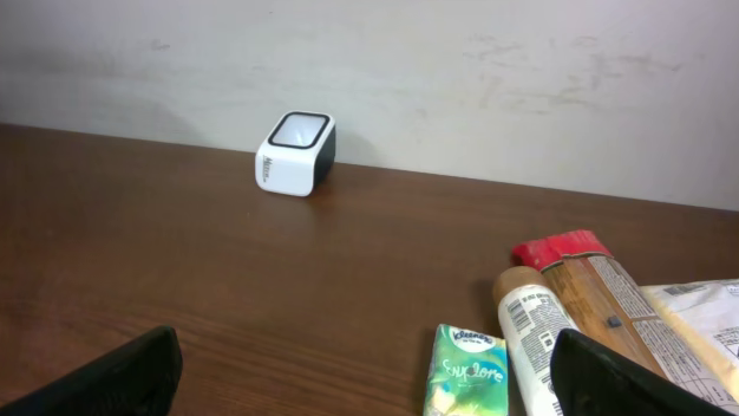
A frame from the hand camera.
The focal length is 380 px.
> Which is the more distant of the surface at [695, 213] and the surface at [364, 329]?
surface at [695, 213]
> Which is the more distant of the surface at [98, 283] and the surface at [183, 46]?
surface at [183, 46]
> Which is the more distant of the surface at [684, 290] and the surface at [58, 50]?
surface at [58, 50]
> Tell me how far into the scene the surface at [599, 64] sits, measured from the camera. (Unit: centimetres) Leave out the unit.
51.0
